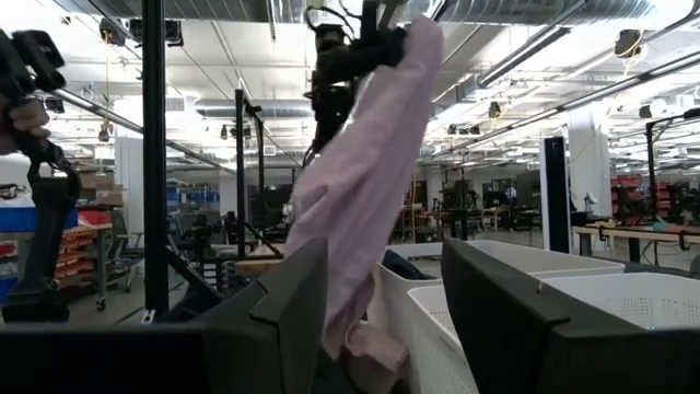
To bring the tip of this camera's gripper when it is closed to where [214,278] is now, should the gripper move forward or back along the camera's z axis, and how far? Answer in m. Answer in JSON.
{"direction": "forward", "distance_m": 2.243}

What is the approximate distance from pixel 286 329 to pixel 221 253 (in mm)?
2611

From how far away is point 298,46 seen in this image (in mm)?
3859

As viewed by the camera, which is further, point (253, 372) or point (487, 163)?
point (487, 163)

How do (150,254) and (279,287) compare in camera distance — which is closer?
(279,287)

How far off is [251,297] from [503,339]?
51 mm

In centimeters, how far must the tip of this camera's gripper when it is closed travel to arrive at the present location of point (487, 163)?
585.2

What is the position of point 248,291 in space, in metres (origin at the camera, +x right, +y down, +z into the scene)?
(-0.020, 0.019, 0.069)

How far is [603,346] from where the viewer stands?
0.156 ft

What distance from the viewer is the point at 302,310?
75 millimetres

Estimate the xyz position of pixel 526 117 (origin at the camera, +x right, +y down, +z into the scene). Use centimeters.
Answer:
(262.2, -115.2, 518.6)

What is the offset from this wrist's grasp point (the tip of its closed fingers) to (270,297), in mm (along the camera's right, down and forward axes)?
(-26, 1, -42)

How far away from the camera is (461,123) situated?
5453mm

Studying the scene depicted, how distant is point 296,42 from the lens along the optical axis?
3778mm

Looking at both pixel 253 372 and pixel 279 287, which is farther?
pixel 279 287

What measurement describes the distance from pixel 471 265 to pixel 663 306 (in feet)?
1.381

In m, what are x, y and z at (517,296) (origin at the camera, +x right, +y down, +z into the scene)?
(0.033, 0.019, 0.068)

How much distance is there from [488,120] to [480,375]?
5.833 metres

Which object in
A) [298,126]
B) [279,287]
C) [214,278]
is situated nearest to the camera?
[279,287]

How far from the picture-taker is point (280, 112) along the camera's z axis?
5.249m

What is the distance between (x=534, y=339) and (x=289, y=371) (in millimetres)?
45

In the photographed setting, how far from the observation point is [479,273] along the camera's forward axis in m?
0.079

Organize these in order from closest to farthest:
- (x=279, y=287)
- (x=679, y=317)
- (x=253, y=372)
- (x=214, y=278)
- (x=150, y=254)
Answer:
(x=253, y=372)
(x=279, y=287)
(x=679, y=317)
(x=150, y=254)
(x=214, y=278)

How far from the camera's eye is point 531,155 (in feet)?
17.854

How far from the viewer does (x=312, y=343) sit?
0.285 feet

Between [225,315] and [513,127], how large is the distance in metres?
5.791

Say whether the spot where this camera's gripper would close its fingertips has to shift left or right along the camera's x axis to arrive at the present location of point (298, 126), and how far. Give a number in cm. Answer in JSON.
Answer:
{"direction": "left", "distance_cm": 79.4}
